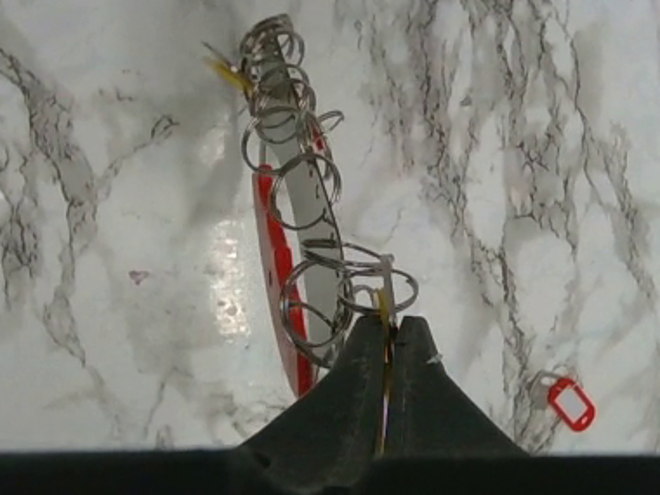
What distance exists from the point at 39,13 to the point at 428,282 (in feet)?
0.728

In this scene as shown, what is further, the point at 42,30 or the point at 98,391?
the point at 98,391

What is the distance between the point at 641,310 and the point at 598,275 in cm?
4.9

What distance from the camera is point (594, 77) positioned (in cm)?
37.1

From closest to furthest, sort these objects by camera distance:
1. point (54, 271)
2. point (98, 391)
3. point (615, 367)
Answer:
point (54, 271) → point (98, 391) → point (615, 367)

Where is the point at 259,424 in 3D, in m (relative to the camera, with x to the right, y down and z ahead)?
(-0.036, 0.093, 0.368)

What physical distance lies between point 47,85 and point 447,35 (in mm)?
184

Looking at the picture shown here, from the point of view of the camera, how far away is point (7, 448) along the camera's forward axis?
1.090 feet

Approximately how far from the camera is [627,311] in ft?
1.400

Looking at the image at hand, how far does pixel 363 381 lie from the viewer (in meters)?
0.104

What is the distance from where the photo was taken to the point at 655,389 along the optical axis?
1.492ft

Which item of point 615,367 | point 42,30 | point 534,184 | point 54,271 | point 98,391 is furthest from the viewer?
point 615,367

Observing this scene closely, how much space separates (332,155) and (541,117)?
123mm

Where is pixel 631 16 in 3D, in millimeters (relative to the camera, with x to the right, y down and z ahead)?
(171, -132, 368)

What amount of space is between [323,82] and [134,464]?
1.000ft

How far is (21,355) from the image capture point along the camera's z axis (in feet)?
1.057

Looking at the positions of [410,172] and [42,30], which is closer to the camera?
[42,30]

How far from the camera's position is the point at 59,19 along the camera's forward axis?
290 mm

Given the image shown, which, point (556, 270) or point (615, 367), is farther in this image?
point (615, 367)

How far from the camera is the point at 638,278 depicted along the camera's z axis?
0.422 metres

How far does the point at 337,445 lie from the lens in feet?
0.263

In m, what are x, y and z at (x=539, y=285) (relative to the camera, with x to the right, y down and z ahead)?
(0.126, 0.023, 0.399)

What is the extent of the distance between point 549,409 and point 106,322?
272mm
